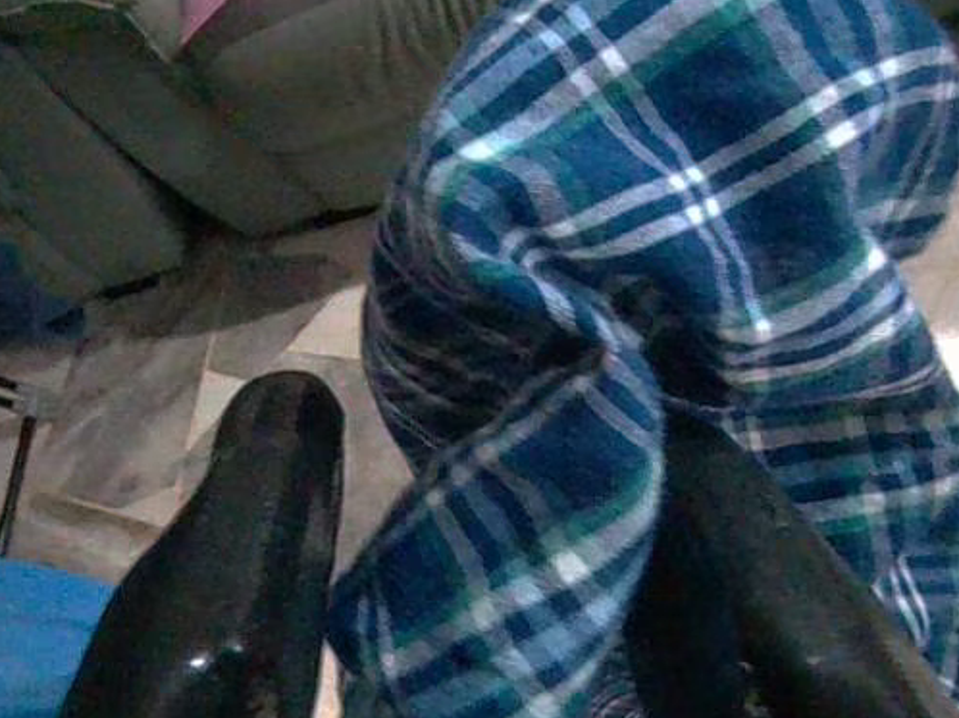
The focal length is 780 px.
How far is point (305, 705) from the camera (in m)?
0.064
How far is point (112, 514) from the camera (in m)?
1.136
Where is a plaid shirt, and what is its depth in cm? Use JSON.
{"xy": [682, 158], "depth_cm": 7.5}
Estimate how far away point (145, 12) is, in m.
0.844
